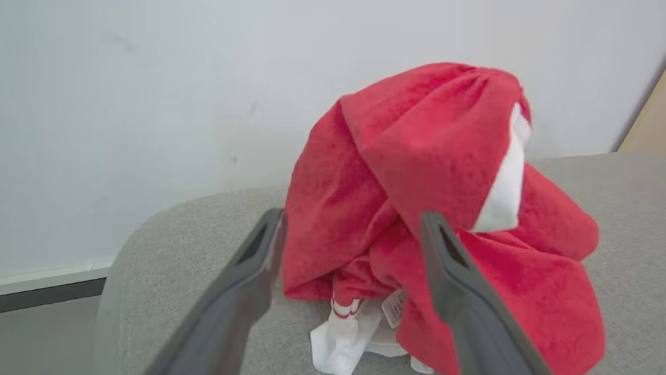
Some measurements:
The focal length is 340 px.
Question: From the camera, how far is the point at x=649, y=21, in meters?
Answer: 0.78 meters

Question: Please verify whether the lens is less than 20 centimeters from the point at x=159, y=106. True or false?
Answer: False

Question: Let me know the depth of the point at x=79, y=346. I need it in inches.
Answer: 22 inches

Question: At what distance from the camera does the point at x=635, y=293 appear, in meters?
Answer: 0.24 meters

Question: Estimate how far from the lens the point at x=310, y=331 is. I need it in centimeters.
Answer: 22 centimeters

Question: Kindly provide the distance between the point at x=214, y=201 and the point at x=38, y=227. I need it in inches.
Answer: 15 inches

